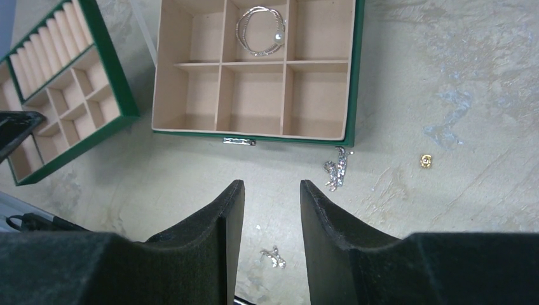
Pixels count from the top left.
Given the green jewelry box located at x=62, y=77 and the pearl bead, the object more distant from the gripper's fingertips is the green jewelry box.
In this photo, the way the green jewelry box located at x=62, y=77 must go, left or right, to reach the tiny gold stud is right.
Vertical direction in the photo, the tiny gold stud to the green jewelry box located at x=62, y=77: up.
